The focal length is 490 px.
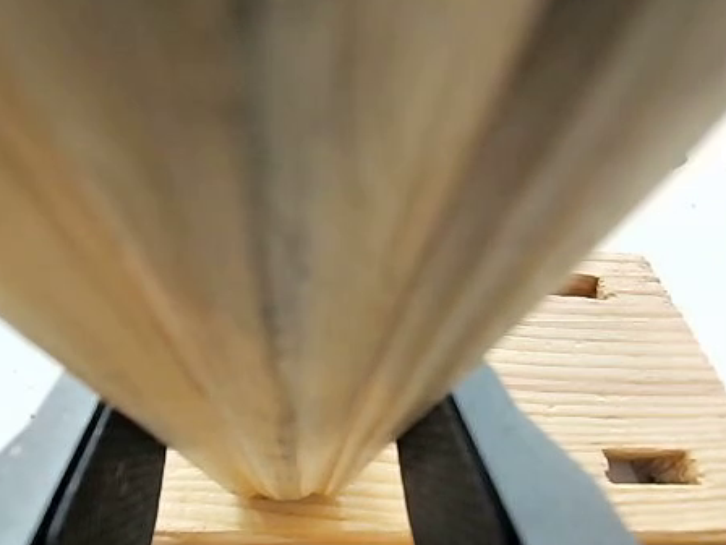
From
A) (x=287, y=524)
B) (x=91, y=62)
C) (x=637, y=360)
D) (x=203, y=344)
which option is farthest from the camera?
(x=637, y=360)

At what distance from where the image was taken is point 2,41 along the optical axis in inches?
1.25

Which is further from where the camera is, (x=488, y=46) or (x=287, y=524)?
(x=287, y=524)

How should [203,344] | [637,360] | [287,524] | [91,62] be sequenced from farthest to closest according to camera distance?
[637,360] > [287,524] > [203,344] > [91,62]

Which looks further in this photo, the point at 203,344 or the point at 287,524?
the point at 287,524

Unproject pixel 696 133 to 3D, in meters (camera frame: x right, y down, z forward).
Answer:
(0.029, -0.012, 0.048)

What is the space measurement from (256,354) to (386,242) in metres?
0.021

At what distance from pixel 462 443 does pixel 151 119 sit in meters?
0.054

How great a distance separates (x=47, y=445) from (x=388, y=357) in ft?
0.148

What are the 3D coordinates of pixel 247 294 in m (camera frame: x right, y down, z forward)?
(-0.012, 0.002, 0.048)

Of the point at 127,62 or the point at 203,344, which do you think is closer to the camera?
the point at 127,62

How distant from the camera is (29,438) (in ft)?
0.192

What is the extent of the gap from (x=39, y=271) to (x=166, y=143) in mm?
19

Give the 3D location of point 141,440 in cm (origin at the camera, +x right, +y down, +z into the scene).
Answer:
(-3.4, 2.6, 7.1)

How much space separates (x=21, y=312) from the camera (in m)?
0.047

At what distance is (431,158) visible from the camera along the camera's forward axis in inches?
1.65

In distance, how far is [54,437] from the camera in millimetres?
59

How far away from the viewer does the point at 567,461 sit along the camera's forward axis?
0.215 feet

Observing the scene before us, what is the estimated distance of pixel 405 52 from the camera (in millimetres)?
36

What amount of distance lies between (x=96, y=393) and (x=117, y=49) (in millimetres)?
45

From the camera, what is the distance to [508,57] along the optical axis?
38 mm

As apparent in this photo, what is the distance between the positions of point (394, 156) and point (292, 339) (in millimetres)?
24

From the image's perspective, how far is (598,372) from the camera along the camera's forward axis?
0.161 metres
